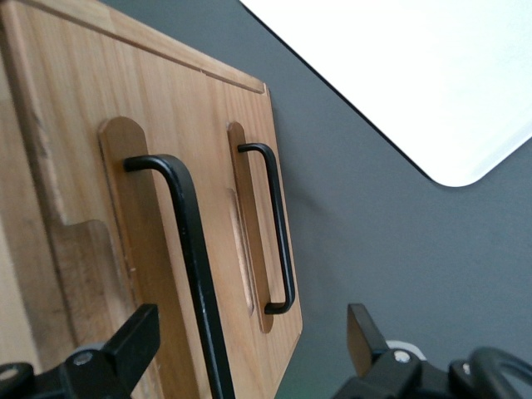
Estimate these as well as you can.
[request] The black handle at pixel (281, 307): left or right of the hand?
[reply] Right!
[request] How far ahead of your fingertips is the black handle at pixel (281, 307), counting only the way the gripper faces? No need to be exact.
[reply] Still 0.15 meters.
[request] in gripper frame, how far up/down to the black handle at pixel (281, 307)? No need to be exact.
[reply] You'd move 0.07 meters down.
